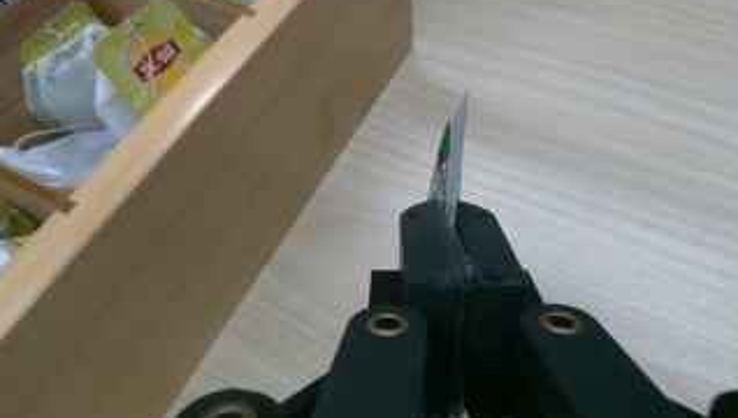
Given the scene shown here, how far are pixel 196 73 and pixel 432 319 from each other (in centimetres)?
9.2

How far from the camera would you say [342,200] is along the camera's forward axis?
197mm

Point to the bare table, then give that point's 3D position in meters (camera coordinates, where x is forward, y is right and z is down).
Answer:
[660,105], at (0.204, 0.122, -0.043)

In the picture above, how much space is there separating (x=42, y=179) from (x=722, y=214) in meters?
0.215

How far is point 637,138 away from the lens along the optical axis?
197mm

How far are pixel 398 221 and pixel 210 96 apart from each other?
0.086m

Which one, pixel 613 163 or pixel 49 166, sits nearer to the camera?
pixel 49 166

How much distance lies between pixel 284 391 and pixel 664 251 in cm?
13.8

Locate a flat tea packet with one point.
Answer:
[446, 168]

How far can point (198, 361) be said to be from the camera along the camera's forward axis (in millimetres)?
169

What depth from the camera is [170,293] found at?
0.468 feet

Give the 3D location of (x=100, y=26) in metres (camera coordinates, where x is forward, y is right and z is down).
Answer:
(0.170, -0.088, -0.060)

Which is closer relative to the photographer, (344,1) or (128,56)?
(128,56)

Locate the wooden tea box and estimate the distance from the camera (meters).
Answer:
[196, 149], 0.130 meters

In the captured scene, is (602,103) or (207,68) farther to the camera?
(602,103)

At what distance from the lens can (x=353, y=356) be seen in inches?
2.57

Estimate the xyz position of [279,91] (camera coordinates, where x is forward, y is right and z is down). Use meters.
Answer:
(0.153, -0.027, -0.035)

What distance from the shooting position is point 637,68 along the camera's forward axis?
0.710ft

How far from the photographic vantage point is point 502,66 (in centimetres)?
22.5

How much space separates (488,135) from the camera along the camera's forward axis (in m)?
0.206
